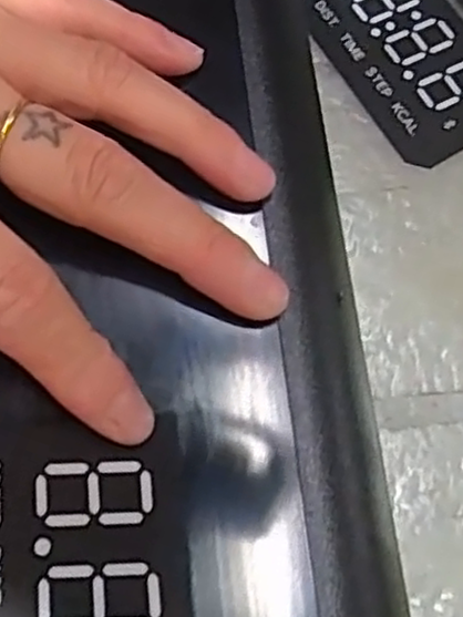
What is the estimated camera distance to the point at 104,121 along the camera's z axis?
16.9 cm

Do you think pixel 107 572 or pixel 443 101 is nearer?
pixel 107 572

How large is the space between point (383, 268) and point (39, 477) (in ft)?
0.399

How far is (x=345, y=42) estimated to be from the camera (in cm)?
25.9

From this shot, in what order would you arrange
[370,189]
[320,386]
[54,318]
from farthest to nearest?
[370,189] > [320,386] > [54,318]

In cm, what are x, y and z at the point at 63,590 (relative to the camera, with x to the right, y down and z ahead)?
(-3.4, 5.5, 17.0)

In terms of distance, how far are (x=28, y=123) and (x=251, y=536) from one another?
0.316ft

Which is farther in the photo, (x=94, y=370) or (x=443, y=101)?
(x=443, y=101)

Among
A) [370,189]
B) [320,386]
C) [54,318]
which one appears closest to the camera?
[54,318]

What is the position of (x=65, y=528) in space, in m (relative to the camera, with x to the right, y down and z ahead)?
(-0.034, 0.044, 0.172)

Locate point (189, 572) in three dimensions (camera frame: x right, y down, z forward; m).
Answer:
(-0.009, 0.052, 0.172)

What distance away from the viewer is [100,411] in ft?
0.544

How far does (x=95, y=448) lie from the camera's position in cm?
17.5

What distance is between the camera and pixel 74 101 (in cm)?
16.5

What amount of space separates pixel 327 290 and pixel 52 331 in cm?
6.8

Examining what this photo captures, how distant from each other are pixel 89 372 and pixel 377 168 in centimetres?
12.9

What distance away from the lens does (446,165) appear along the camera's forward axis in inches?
9.91

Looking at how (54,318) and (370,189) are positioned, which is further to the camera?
(370,189)

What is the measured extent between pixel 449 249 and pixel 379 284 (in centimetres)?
2.6

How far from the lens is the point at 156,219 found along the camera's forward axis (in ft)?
0.541

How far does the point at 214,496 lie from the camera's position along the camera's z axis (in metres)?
0.175

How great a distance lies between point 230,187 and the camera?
0.181 m
